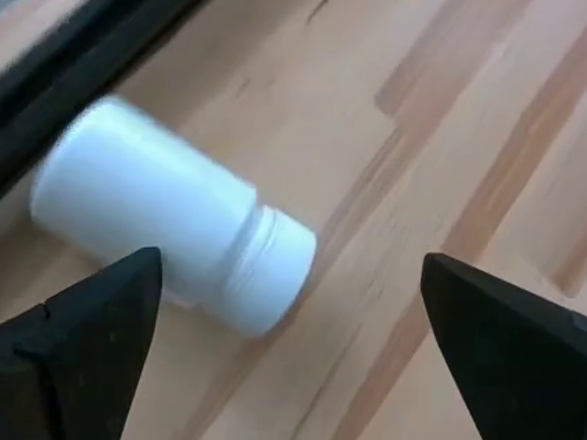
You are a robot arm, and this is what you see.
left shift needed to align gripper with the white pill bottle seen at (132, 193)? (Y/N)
Y

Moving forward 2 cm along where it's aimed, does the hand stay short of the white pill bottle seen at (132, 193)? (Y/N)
N

